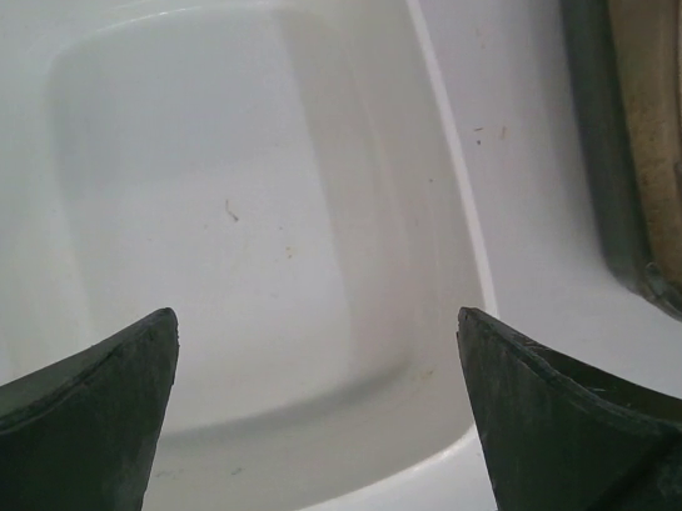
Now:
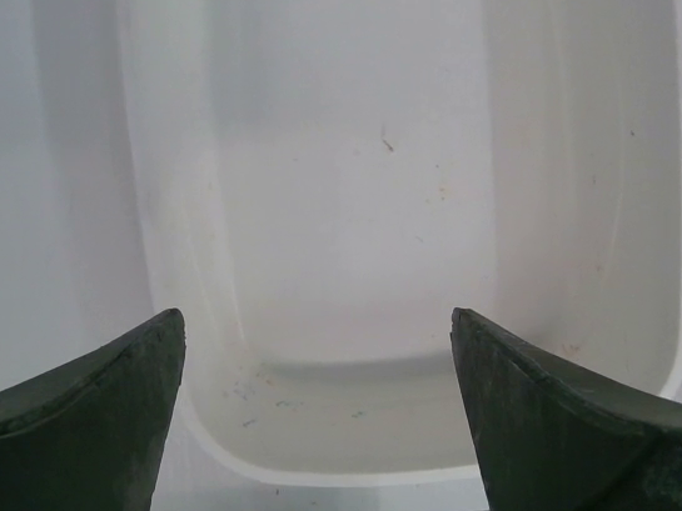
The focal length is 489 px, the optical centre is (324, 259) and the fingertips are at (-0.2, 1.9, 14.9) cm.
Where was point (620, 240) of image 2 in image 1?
[441, 272]
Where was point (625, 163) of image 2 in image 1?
[431, 205]
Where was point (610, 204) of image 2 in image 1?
[429, 241]
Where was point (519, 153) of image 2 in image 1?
[352, 209]
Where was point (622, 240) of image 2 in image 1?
[443, 272]
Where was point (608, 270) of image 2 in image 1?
[440, 298]
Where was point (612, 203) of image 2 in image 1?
[431, 240]
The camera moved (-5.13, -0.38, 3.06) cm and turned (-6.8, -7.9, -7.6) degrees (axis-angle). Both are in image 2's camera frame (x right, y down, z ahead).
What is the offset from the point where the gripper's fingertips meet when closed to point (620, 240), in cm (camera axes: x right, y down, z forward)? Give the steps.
Same point in image 1: (441, 272)
Lens distortion: small
With the camera's turn undone = (441, 272) rotated by (6.8, 7.9, 7.6) degrees = (516, 234)
Shift in x = 516 - 620 = -104 px
Pixels from centre = 516 - 324 = 192 px
Depth = (focal length * move right - pixels from centre * move ahead) / shift = (489 * (-5.13) - 192 * 3.06) / (-104) = (-2508.57 - 587.52) / (-104) = -3096.09 / (-104) = 29.8 cm
Right of the camera: about 18.3 cm
Down from the camera: about -1.2 cm
Offset = (right, down, depth) - fingertips = (18.3, -1.2, 29.8) - (-0.2, 1.9, 14.9) = (18.5, -3.1, 14.9) cm
Would closing now pinch that exact spot? no
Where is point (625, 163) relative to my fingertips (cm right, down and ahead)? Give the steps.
Same point in image 1: (431, 205)
Lens distortion: small
With the camera's turn undone = (431, 205) rotated by (6.8, 7.9, 7.6) degrees = (518, 162)
Shift in x = 518 - 625 = -107 px
Pixels from centre = 518 - 324 = 194 px
Depth = (focal length * move right - pixels from centre * move ahead) / shift = (489 * (-5.13) - 194 * 3.06) / (-107) = (-2508.57 - 593.64) / (-107) = -3102.21 / (-107) = 29.0 cm
Right of the camera: about 18.1 cm
Down from the camera: about -5.8 cm
Offset = (right, down, depth) - fingertips = (18.1, -5.8, 29.0) - (-0.2, 1.9, 14.9) = (18.3, -7.7, 14.1) cm
Would closing now pinch that exact spot? no
